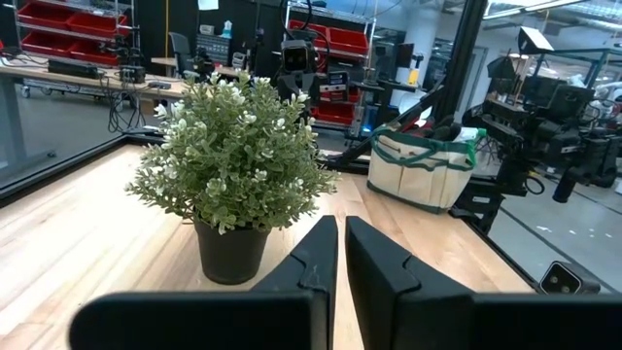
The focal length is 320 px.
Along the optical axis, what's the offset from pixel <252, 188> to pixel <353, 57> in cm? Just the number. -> 471.4
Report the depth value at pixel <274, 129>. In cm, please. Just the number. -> 26.1
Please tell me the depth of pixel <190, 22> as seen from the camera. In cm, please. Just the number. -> 469.2
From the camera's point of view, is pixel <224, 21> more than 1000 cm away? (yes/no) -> No
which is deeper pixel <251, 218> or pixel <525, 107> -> pixel <525, 107>
